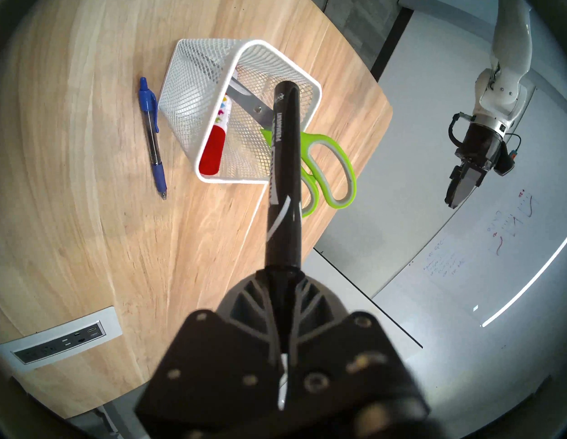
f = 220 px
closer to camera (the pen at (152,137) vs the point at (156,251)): the pen at (152,137)
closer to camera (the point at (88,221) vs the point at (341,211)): the point at (88,221)
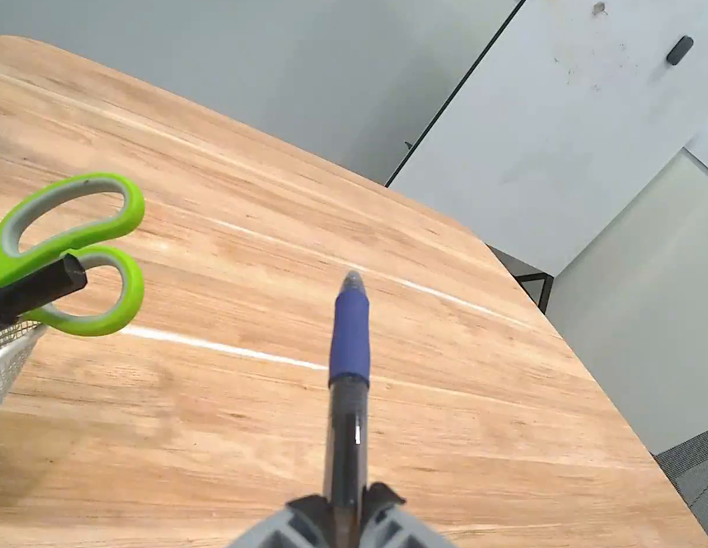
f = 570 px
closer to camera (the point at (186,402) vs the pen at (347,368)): the pen at (347,368)
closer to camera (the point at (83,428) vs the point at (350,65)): the point at (83,428)
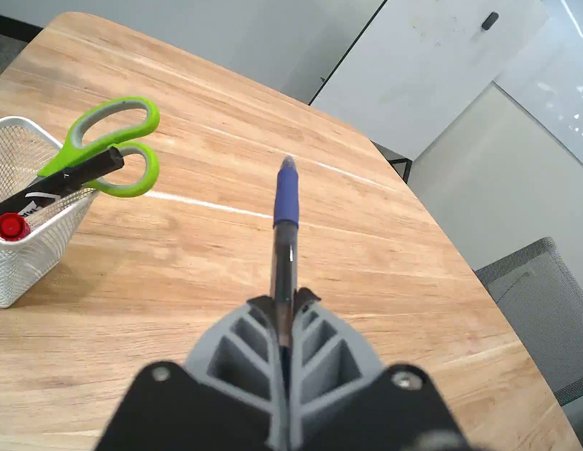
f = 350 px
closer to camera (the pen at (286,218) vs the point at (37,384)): the pen at (286,218)
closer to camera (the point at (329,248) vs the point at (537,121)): the point at (329,248)
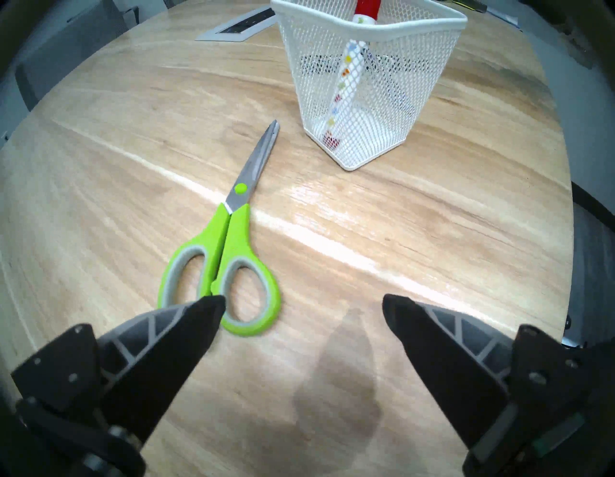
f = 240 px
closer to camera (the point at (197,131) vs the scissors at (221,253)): the scissors at (221,253)
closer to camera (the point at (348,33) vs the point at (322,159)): the point at (348,33)
